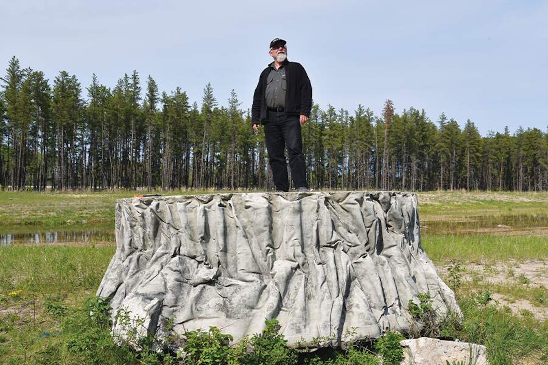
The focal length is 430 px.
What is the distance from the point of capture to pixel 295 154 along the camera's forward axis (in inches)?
250

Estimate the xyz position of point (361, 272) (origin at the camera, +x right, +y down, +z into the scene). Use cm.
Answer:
(112, 115, 543)

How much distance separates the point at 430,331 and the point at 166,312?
3.34m

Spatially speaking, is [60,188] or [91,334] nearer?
[91,334]

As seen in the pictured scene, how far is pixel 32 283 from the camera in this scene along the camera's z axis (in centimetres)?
938

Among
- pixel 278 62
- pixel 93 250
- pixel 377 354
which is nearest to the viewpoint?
pixel 377 354

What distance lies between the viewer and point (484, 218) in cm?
3081

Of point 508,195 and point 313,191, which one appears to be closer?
point 313,191

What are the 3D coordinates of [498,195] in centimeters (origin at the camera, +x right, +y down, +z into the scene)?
(2810, 168, 5319)

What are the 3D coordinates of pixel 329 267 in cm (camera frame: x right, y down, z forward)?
(68, 105, 527)

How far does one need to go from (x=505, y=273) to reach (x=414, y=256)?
243 inches

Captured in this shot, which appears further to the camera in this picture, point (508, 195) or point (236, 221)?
point (508, 195)

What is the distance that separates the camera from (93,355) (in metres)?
4.92

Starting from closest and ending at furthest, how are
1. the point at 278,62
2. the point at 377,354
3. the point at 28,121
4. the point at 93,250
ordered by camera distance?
the point at 377,354 → the point at 278,62 → the point at 93,250 → the point at 28,121

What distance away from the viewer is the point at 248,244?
5.36 meters

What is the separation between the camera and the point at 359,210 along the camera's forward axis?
5.55 meters

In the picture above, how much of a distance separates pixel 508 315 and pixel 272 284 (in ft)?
13.9

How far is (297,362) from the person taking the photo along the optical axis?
16.2 feet

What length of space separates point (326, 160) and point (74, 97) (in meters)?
42.8

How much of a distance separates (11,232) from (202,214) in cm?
2051

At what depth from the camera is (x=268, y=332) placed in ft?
15.4

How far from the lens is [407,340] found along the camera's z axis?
502 centimetres

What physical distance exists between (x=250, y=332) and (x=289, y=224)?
1.36 meters
